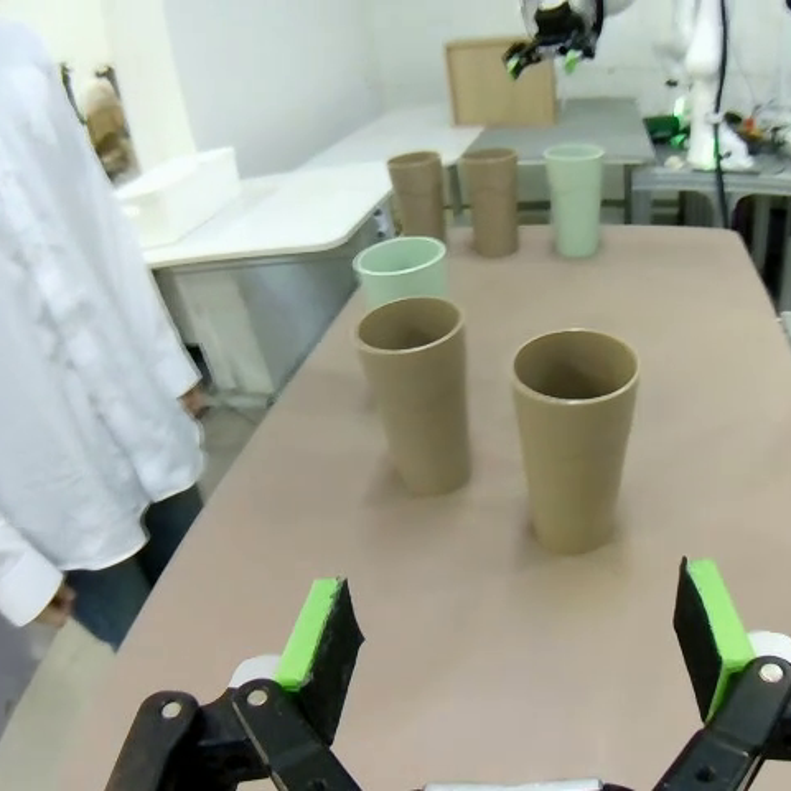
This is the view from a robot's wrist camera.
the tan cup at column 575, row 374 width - 2.8 inches
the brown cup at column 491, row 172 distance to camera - 32.9 inches
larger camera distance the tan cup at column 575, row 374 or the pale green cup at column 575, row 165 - the pale green cup
